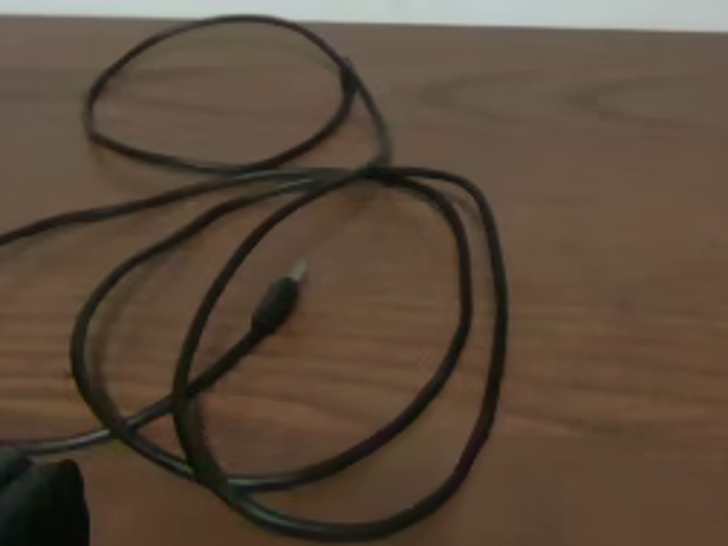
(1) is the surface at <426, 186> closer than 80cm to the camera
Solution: yes
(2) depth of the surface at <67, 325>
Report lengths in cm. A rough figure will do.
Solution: I'd say 39cm.
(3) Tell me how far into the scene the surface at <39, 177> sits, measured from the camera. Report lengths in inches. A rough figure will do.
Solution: Its depth is about 19in.
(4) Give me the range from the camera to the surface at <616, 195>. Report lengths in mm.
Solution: Depth: 435mm.
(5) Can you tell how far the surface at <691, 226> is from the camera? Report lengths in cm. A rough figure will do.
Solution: The surface at <691, 226> sits about 41cm away.
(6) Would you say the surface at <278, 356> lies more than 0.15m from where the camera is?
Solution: yes
